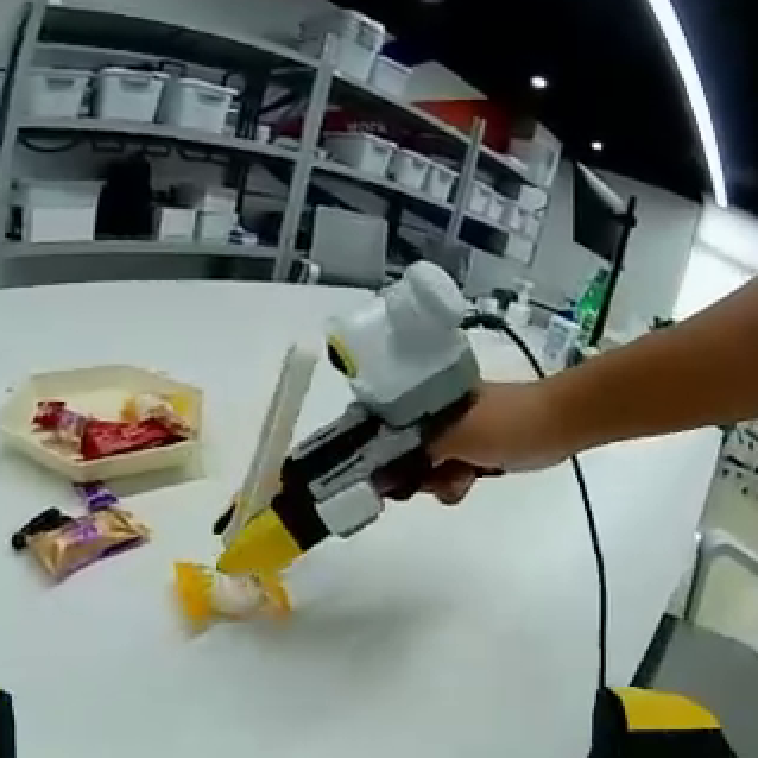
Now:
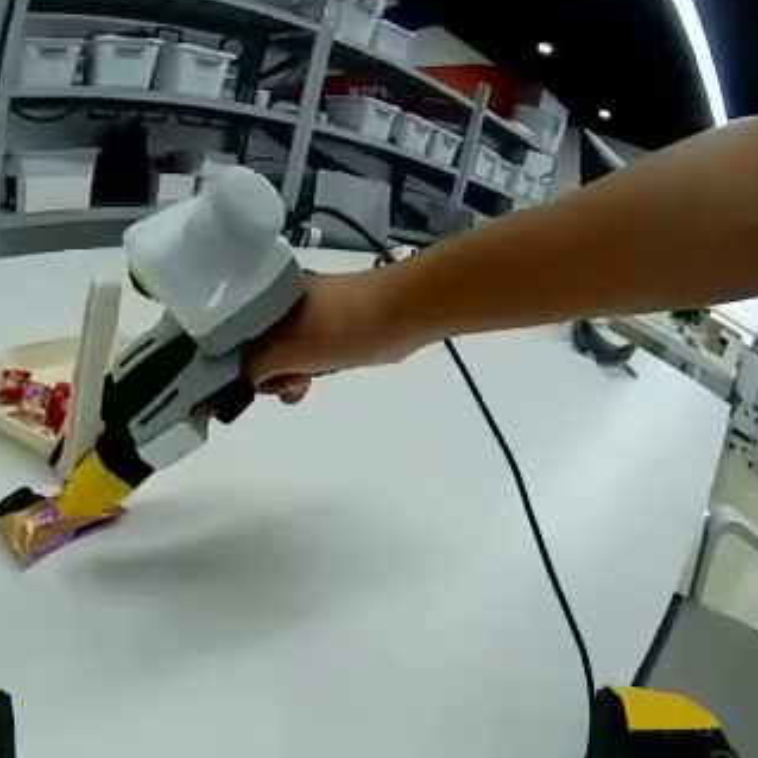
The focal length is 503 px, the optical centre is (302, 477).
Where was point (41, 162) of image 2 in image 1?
[47, 193]
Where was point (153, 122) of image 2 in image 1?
[156, 156]
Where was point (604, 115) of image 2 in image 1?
[597, 147]
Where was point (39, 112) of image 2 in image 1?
[45, 143]
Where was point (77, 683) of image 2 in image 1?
[110, 690]
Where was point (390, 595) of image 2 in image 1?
[399, 612]
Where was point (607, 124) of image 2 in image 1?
[599, 157]
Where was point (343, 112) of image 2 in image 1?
[341, 149]
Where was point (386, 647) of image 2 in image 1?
[397, 658]
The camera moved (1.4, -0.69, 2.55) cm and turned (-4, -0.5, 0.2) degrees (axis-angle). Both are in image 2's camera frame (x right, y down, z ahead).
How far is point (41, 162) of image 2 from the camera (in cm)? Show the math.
In image 1: (47, 193)
Lens distortion: too large to triangulate
Depth ≈ 162.5 cm
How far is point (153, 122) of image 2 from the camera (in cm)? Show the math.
In image 1: (156, 156)
Lens distortion: too large to triangulate
Depth ≈ 217.4 cm
